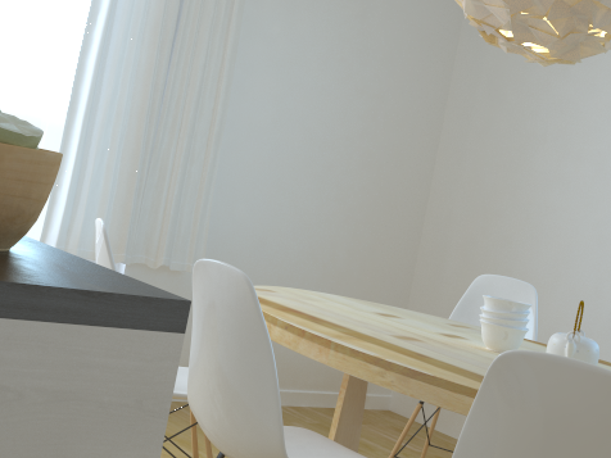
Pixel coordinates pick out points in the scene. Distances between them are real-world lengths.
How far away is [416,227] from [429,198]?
0.18 metres

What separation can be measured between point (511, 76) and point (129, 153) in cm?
203

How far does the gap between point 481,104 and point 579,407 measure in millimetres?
4037

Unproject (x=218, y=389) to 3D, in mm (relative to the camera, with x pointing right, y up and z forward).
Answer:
(-198, -367, 2671)

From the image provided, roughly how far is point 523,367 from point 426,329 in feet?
5.39

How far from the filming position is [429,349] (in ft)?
10.4

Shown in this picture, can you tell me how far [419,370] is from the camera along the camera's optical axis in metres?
2.74

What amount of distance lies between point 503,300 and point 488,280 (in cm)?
117

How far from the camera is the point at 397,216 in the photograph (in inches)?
237

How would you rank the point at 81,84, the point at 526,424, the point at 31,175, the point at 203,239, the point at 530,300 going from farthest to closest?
the point at 203,239 → the point at 81,84 → the point at 530,300 → the point at 526,424 → the point at 31,175

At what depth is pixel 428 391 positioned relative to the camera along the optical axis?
8.89 feet

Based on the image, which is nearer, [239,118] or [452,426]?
[239,118]

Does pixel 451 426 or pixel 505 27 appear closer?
pixel 505 27

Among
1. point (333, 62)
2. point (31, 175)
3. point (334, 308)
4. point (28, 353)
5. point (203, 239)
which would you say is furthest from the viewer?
point (333, 62)

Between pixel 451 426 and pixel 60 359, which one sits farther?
pixel 451 426

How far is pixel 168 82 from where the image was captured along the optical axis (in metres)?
5.05

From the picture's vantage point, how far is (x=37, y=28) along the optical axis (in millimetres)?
4862

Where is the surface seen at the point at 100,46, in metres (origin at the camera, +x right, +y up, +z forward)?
(-0.87, 0.78, 4.85)

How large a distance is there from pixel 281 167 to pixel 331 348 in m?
2.66

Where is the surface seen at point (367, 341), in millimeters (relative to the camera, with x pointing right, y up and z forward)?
(169, -302, 3085)

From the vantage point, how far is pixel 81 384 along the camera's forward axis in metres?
1.32

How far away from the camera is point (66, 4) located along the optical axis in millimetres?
4917

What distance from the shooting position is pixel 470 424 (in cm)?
213
